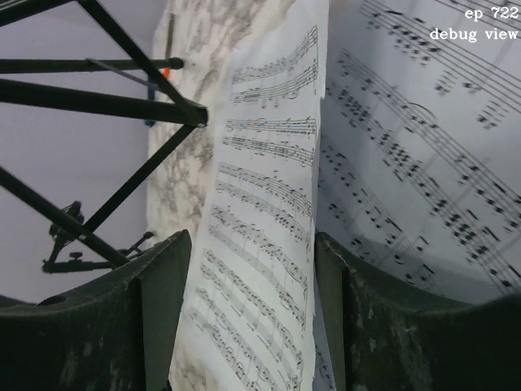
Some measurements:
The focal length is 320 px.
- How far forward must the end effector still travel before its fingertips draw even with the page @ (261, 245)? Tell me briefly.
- The page @ (261, 245): 0.043 m.
